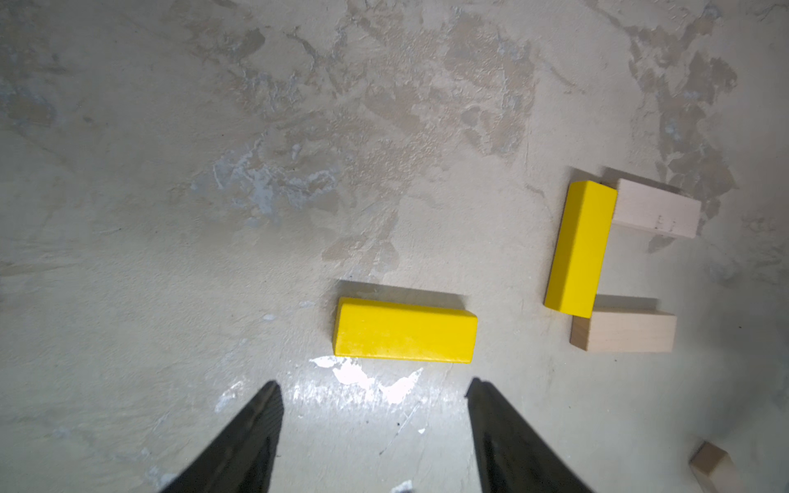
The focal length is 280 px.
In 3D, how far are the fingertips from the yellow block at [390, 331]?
2.9 in
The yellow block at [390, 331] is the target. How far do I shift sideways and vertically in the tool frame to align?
right 0.1 in, down 1.3 in
